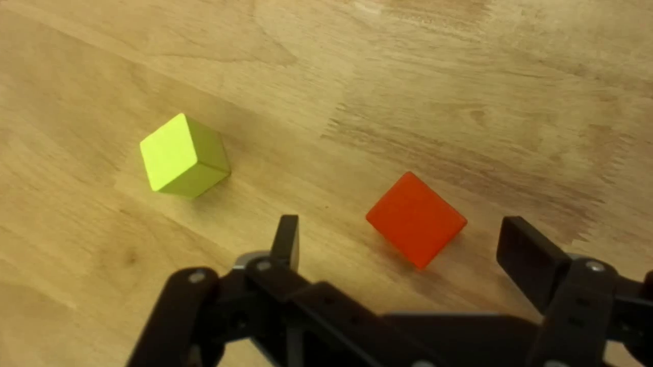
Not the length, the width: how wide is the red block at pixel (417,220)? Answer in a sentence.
To fit around the red block at pixel (417,220), the fingers should spread 0.032 meters.

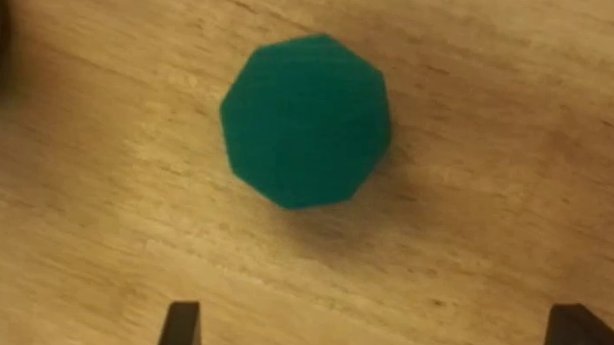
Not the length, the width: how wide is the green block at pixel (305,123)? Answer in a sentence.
To fit around the green block at pixel (305,123), the fingers should spread 0.037 meters.

